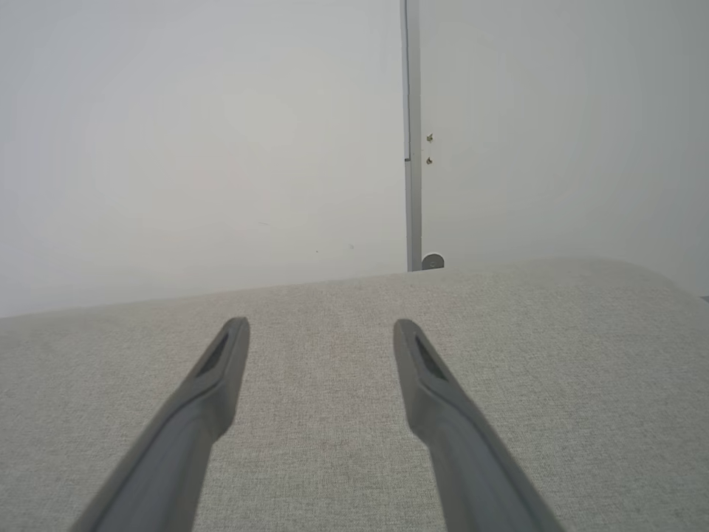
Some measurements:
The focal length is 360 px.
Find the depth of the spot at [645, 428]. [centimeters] It's roughly 23.7 cm from the lens.
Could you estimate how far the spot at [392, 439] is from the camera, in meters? That's 0.234 m.
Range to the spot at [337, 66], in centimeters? About 51.1 cm from the camera.
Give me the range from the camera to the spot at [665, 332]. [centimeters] Estimated at 32.4 cm.
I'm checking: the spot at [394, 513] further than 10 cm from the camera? Yes
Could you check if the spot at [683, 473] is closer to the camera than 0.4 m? Yes
